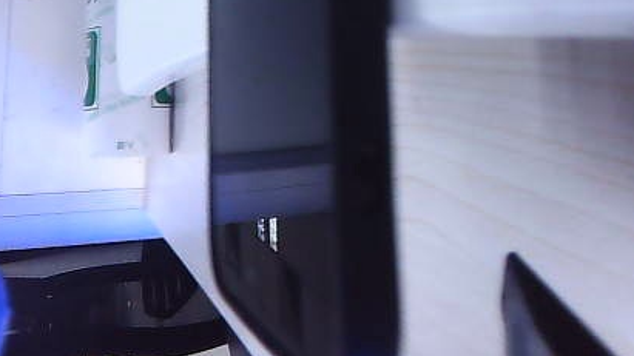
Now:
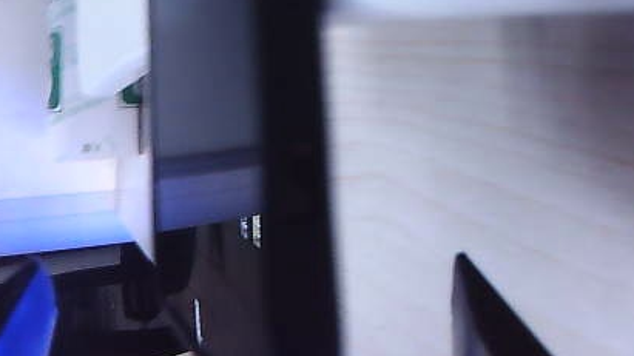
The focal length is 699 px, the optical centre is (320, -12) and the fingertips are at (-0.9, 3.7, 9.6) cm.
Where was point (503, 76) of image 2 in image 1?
[542, 89]
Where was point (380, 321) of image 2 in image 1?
[416, 318]
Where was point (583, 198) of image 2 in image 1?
[621, 206]
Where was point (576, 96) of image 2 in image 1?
[614, 109]
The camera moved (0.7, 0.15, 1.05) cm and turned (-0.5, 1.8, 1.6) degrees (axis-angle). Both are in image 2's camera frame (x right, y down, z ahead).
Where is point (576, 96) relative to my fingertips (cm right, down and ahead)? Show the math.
Same point in image 1: (614, 109)
Lens distortion: small
Corrected for the turn = (614, 109) rotated by (0.5, -1.8, -1.6) degrees = (591, 93)
Shift in x = 591 − 576 = 15 px
Pixels from centre = 591 − 320 = 271 px
Depth = (focal length × move right − pixels from centre × move ahead) / shift = (699 × 0.7 − 271 × 1.05) / 15 = (489.3 − 284.55) / 15 = 204.75 / 15 = 13.7 cm
Right of the camera = (x − centre x) × depth / focal length = (576 − 320) × 13.7 / 699 = 5.0 cm
Down from the camera = (y − centre y) × depth / focal length = (96 − (-12)) × 13.7 / 699 = 2.1 cm
Offset = (right, down, depth) − fingertips = (5.0, 2.1, 13.7) − (-0.9, 3.7, 9.6) = (5.9, -1.6, 4.1) cm
Between the fingers? no
